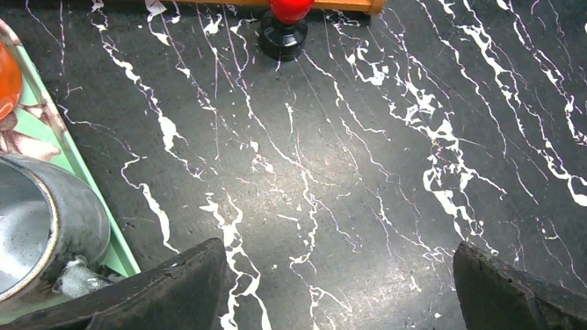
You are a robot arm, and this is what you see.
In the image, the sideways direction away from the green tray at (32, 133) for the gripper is right.
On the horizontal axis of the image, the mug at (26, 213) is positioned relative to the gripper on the left.
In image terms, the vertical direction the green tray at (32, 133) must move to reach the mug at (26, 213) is down.
